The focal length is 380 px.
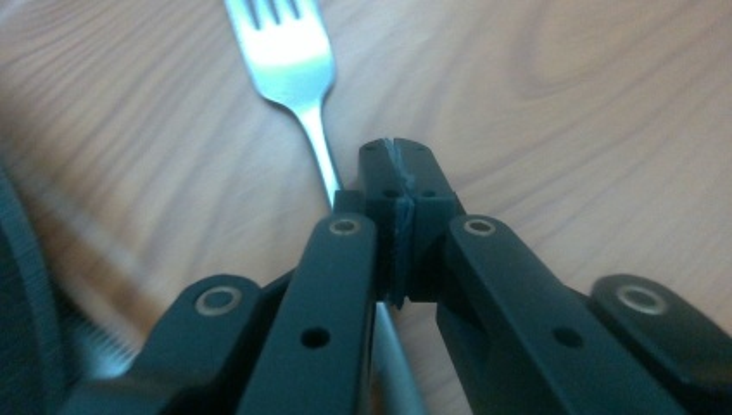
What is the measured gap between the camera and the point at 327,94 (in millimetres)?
109

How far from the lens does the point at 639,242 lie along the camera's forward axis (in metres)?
0.121

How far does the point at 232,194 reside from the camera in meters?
0.105

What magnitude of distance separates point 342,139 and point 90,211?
0.235 feet

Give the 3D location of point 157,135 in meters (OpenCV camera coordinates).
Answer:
(-0.058, -0.020, 0.103)

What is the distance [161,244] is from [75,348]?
0.037 m

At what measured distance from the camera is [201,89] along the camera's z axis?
10.5 centimetres

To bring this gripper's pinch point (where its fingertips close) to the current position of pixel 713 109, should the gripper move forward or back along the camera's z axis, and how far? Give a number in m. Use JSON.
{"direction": "forward", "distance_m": 0.018}

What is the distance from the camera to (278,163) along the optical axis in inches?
4.21

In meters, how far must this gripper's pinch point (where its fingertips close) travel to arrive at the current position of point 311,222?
0.022

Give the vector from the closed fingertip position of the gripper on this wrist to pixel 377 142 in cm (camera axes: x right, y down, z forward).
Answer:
(-0.2, -1.4, 0.0)

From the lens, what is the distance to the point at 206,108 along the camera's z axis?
0.344 feet

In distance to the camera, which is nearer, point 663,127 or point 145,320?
point 145,320

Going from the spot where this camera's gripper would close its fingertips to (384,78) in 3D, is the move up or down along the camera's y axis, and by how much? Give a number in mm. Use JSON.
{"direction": "up", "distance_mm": 34}

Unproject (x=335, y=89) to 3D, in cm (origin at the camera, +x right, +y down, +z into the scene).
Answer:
(-0.9, -3.5, 10.9)

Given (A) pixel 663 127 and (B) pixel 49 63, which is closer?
(B) pixel 49 63

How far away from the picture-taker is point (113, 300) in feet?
0.332

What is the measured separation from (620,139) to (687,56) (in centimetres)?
3.8

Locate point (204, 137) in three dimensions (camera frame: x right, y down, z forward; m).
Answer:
(-0.045, -0.020, 0.105)

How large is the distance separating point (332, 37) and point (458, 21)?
39 millimetres

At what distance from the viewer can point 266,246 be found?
10.6cm

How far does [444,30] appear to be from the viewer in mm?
114

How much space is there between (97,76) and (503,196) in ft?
0.396
